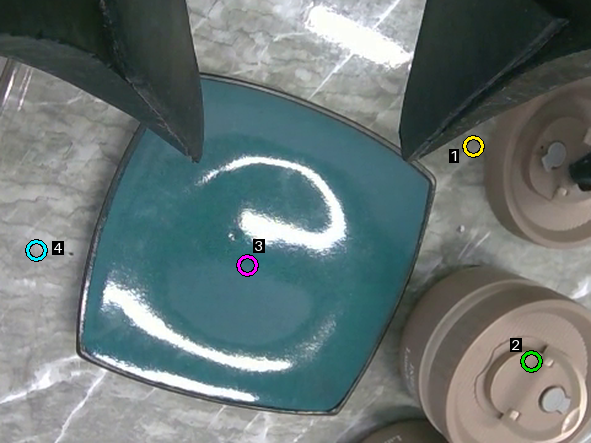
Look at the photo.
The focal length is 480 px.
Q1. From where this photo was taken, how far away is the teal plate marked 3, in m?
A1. The depth is 0.289 metres.

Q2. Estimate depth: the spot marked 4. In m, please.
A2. 0.272 metres.

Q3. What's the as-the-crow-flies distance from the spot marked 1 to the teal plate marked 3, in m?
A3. Straight line: 0.169 metres.

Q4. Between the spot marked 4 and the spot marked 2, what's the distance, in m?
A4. Looks like 0.294 metres.

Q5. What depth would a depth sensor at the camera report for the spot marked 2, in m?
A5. Close to 0.286 metres.

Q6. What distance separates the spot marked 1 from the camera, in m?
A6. Roughly 0.322 metres from the viewpoint.

